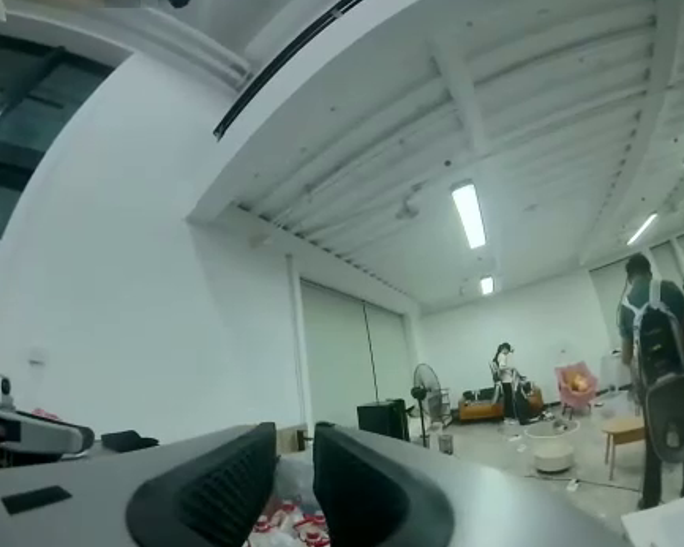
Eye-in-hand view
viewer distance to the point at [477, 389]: 4.90 m
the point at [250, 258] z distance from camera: 2.11 m
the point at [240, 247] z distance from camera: 2.06 m
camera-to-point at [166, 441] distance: 0.96 m
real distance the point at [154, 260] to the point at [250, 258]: 0.89 m
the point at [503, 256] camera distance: 3.84 m
